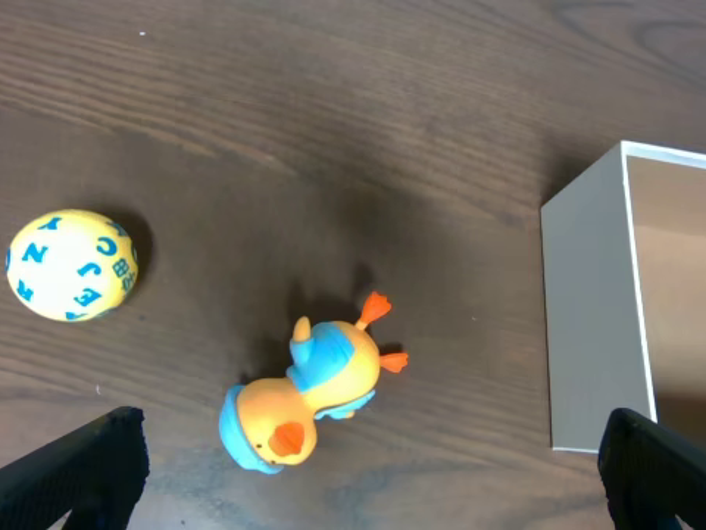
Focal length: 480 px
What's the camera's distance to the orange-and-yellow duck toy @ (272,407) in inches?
10.2

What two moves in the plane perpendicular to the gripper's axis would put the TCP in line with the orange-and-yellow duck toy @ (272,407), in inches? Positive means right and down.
(-2.0, 4.4)

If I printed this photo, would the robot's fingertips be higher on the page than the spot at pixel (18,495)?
yes

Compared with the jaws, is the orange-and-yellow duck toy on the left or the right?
left

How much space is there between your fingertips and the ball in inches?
8.9

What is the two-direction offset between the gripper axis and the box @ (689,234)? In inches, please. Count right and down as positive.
(10.7, 3.2)

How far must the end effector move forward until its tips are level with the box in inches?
11.9

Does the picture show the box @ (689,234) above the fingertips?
yes

